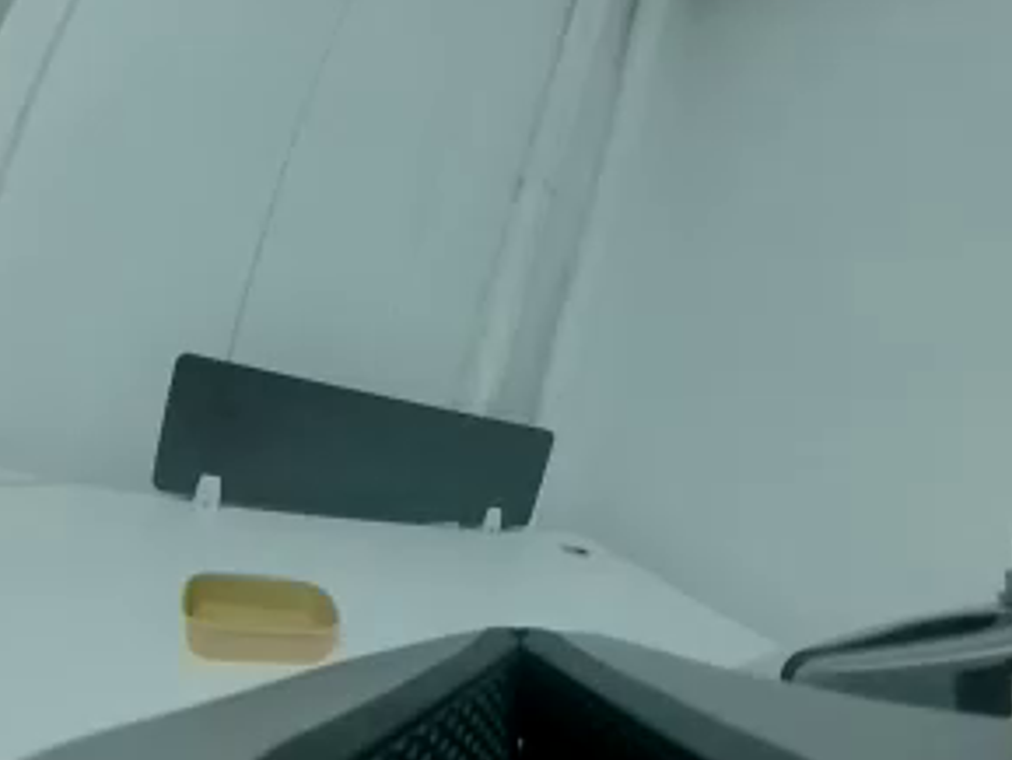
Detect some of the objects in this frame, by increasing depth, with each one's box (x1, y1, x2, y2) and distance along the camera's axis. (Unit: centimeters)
yellow plastic tray: [182, 574, 340, 665]; 54.2 cm
dark desk divider: [154, 354, 553, 525]; 87.4 cm

